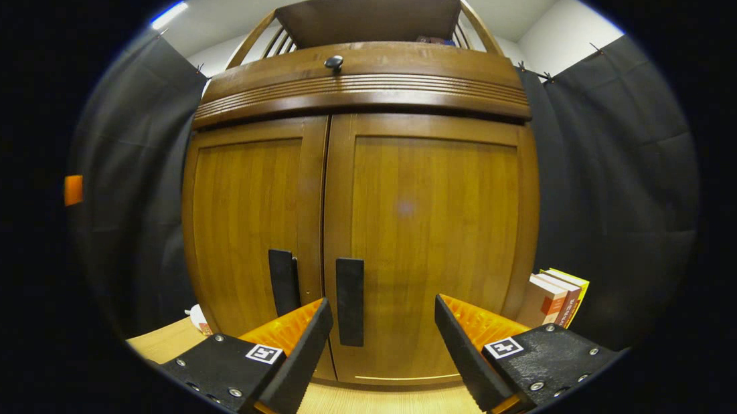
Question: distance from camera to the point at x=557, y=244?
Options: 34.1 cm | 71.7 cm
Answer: 71.7 cm

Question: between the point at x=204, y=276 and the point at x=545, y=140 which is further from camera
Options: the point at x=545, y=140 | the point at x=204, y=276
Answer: the point at x=545, y=140

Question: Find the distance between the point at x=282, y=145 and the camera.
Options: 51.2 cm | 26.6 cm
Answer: 26.6 cm

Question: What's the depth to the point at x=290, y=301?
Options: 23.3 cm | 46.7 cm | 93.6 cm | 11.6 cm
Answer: 23.3 cm

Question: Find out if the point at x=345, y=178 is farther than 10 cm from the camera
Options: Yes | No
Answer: Yes

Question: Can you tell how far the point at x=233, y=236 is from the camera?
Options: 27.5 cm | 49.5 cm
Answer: 27.5 cm

